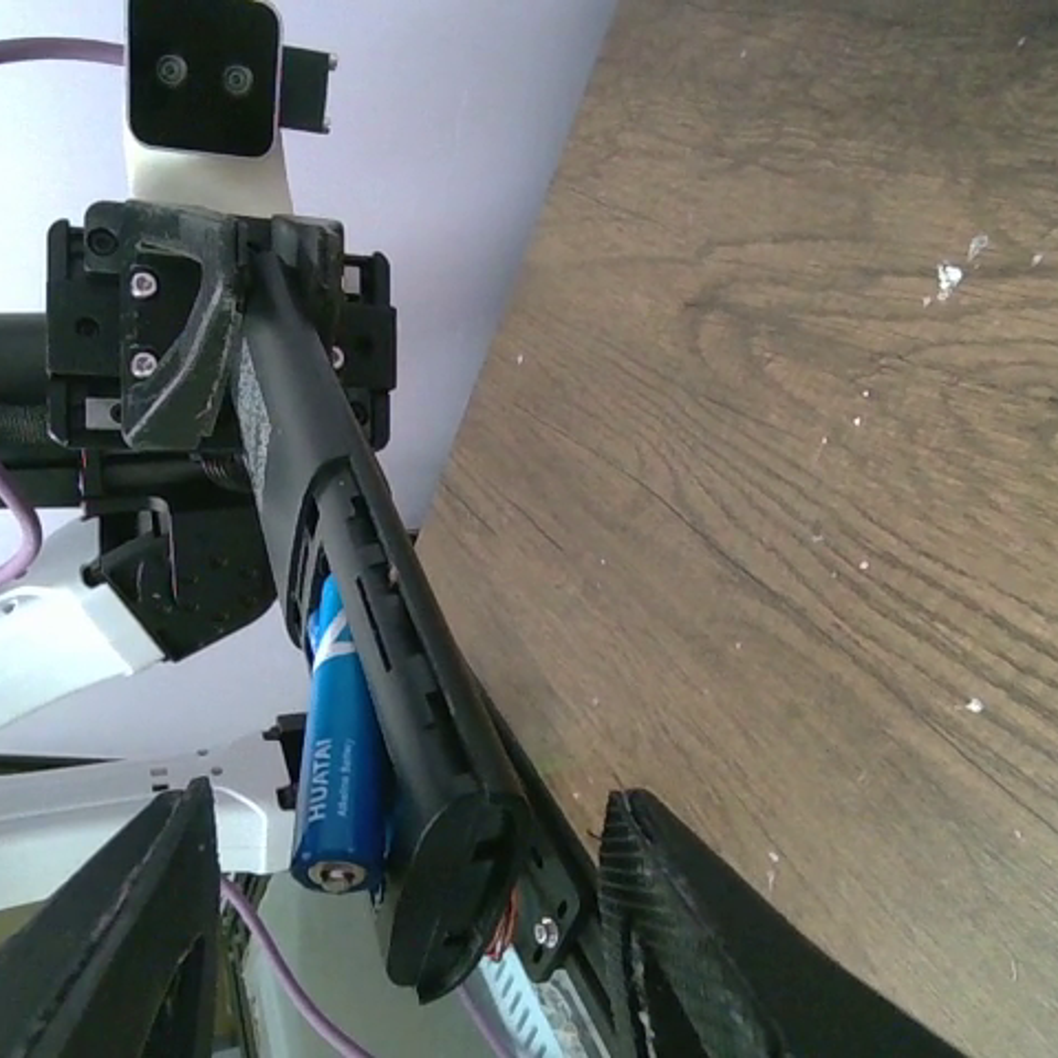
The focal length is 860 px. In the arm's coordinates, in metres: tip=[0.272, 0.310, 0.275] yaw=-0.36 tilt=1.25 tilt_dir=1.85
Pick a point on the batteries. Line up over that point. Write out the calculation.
Batteries: pixel (344, 750)
Where the gripper would land: right of the picture
Offset right in the picture ~ -0.004 m
Offset up in the picture ~ 0.009 m
Picture right, in the arm's axes = (cos(yaw), sin(yaw)) = (cos(-0.36), sin(-0.36)) = (0.936, -0.352)
Picture up, in the arm's axes = (-sin(yaw), cos(yaw)) = (0.352, 0.936)
Move = offset right * picture right + offset up * picture up = -0.004 * (0.936, -0.352) + 0.009 * (0.352, 0.936) = (-0.001, 0.010) m
New position = tip + move = (0.272, 0.310) + (-0.001, 0.010) = (0.271, 0.320) m
Distance to move = sqrt((-0.001)**2 + 0.010**2) = 0.010 m
Lined up before moving (within 0.02 m)? 0.010 < 0.02, so yes
